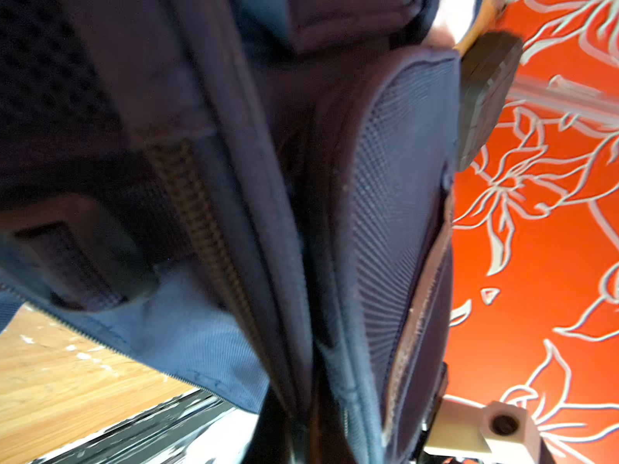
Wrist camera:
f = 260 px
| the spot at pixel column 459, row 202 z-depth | 72.3 cm |
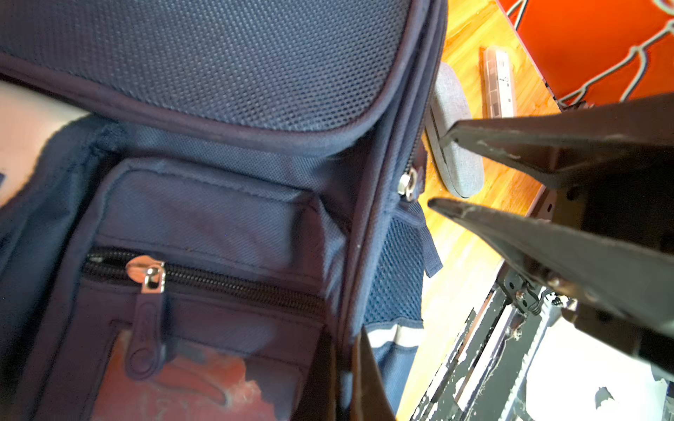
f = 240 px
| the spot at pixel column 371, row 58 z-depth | 8.5 cm |
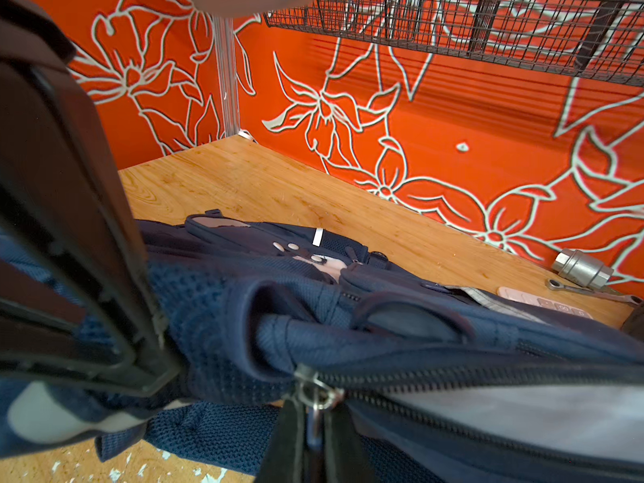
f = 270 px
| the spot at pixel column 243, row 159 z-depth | 67.6 cm |
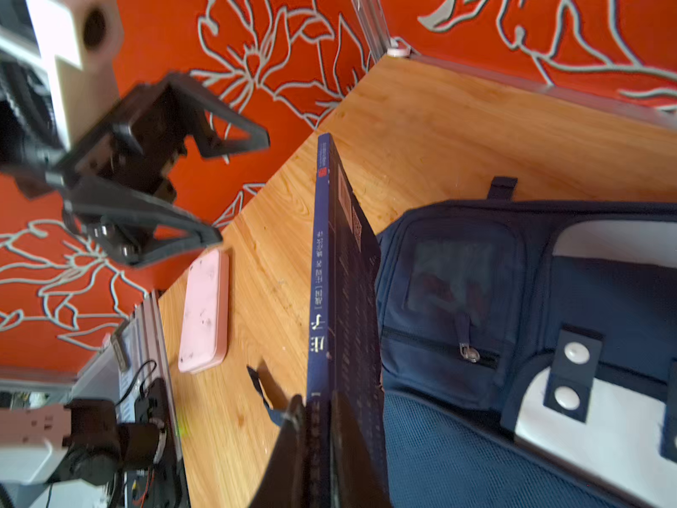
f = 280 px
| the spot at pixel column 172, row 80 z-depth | 20.7 cm |
